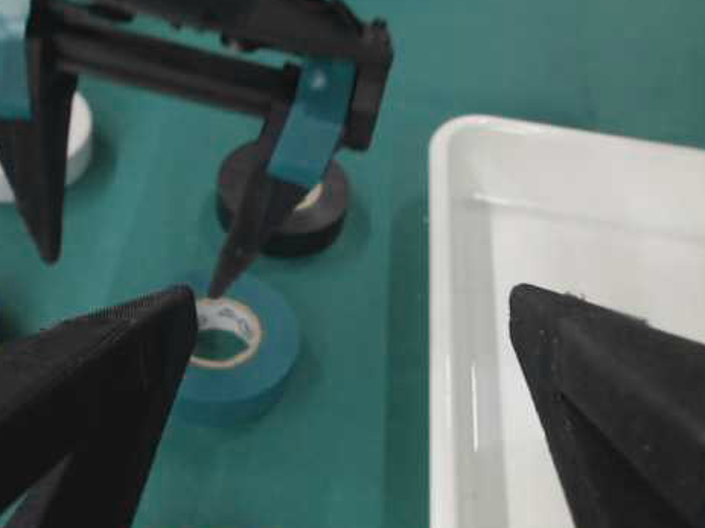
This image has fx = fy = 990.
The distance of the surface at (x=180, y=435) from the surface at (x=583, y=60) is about 36.9 cm.
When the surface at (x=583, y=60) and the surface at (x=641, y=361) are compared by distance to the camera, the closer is the surface at (x=641, y=361).
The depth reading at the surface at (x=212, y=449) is 39.8 cm.
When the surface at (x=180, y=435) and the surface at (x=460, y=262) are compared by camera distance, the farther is the surface at (x=460, y=262).
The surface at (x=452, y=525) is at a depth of 34.9 cm.
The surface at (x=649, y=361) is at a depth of 10.8 cm.
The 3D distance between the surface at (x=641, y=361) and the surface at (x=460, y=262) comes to 36.6 cm.
